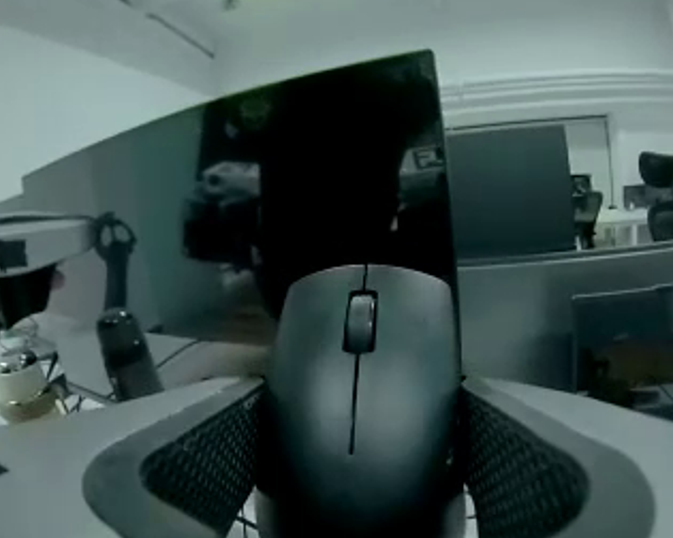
Q: Give a pixel on the mouse, and its distance along the optical axis in metres. Not visible? Then just say not visible.
A: (355,432), 0.08 metres
Q: How far into the scene is the surface at (554,50), counting from the camera in metres?
A: 2.37
Q: Camera distance of the surface at (161,18) in metres?
A: 2.67
